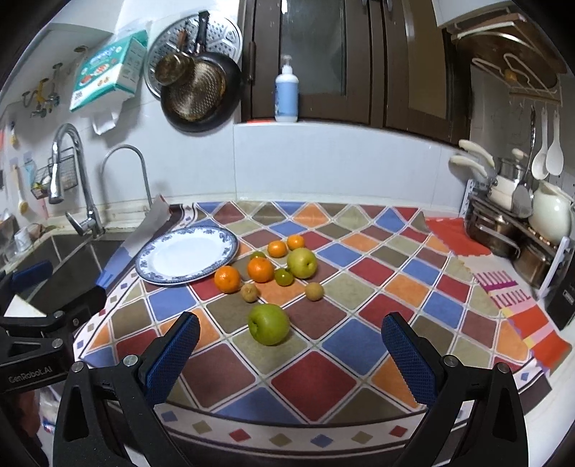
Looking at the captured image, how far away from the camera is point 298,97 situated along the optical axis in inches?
19.96

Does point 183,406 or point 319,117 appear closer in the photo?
point 183,406

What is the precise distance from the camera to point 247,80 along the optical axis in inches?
18.48

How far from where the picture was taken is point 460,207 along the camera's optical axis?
58.5 centimetres

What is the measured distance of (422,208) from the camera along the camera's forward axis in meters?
0.583

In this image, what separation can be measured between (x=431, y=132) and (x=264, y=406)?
78.8 cm

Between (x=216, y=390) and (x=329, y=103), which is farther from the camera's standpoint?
(x=329, y=103)

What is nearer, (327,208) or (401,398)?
(401,398)

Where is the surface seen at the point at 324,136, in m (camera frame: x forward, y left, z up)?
(0.504, -0.084, 0.277)

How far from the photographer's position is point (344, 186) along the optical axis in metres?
0.571

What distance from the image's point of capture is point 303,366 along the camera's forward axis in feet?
0.732

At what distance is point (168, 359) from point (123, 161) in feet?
2.357

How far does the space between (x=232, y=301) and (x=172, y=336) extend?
0.781 ft

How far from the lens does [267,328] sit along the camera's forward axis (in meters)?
0.229

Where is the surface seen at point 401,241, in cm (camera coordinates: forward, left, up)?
(48.2, -26.3, 1.3)

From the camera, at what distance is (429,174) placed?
1.772ft

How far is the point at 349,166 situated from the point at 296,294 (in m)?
0.383

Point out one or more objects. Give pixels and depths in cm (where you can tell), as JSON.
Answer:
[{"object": "empty blue-rimmed white plate", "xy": [151, 268], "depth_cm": 35.9}, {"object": "yellow-green apple", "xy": [302, 262], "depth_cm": 33.9}, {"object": "pump bottle", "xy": [286, 92], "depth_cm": 44.7}, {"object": "green apple", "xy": [268, 323], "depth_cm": 23.0}, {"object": "rack", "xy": [521, 223]}]
